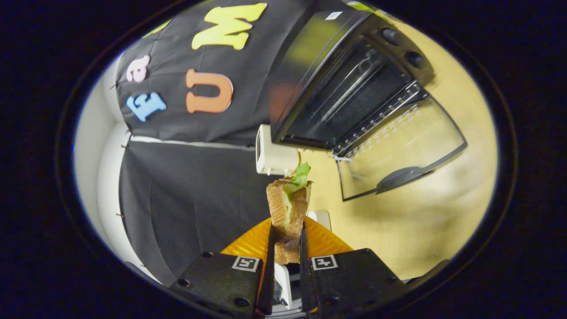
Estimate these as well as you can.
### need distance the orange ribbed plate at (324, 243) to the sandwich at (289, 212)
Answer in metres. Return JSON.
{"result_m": 0.044}

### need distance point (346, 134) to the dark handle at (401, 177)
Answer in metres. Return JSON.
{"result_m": 0.151}

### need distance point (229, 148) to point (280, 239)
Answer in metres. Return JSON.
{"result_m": 0.979}

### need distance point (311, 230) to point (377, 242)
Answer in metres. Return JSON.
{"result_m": 0.237}

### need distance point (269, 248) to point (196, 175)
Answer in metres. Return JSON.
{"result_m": 0.941}

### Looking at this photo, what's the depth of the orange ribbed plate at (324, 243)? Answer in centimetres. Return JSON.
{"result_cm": 8.1}

